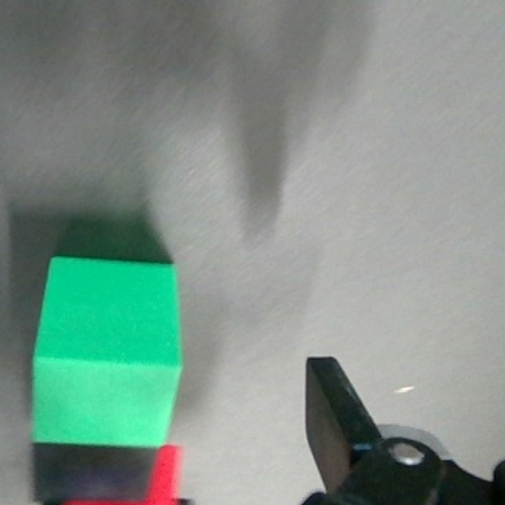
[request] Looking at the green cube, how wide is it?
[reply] 3.4 cm
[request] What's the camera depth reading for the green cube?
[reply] 13.9 cm
